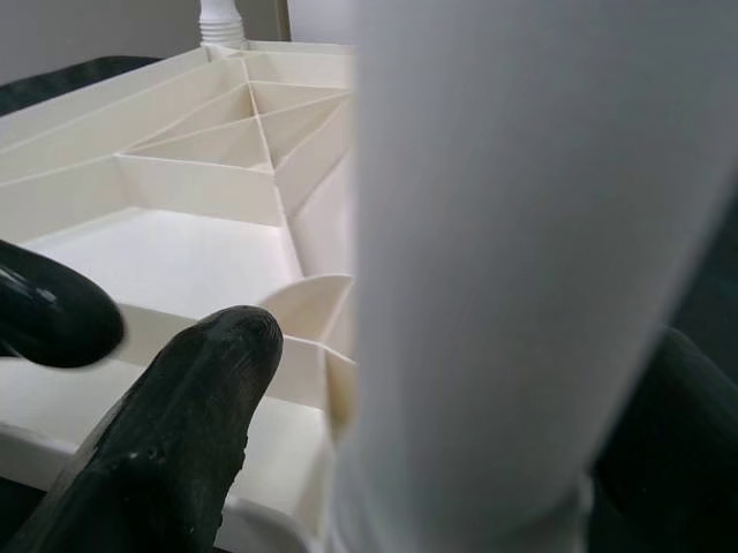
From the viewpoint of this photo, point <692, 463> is 59 millimetres away.
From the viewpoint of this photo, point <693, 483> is 59 millimetres away.
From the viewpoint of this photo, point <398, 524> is 68 millimetres away.
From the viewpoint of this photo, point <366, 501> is 72 millimetres away.
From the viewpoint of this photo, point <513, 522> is 65 millimetres away.
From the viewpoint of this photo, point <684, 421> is 61 millimetres away.
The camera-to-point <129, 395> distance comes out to 65 millimetres.
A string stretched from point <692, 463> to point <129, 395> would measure 76 millimetres.
